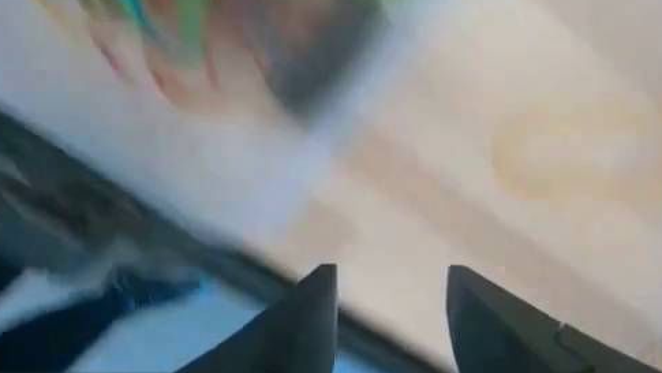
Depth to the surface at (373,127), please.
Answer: 8.9 in
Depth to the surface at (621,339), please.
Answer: 10.2 in
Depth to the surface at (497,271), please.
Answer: 9.8 in
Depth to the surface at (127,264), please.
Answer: 10.2 in
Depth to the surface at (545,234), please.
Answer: 9.5 in
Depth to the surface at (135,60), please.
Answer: 8.8 in
